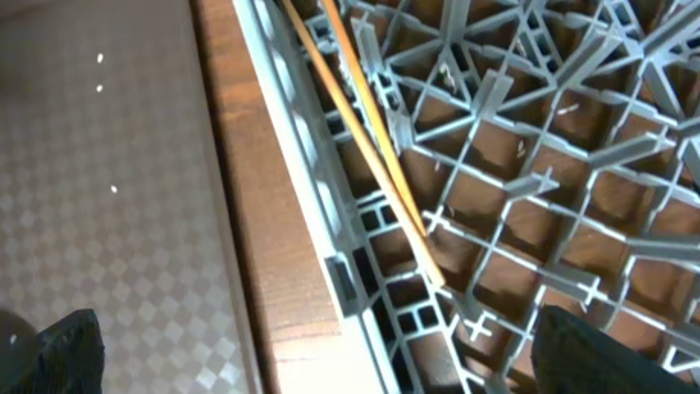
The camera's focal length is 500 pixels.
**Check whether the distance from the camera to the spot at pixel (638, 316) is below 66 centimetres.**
Yes

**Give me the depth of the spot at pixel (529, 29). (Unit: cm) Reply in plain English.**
About 31.0 centimetres.

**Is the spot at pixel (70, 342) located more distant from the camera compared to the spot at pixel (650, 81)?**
No

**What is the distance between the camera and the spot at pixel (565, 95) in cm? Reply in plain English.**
I'd estimate 31.6 centimetres.

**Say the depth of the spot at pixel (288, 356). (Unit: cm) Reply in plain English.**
The camera is 33.9 centimetres from the spot at pixel (288, 356).

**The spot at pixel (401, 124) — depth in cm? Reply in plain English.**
Approximately 30.4 centimetres.

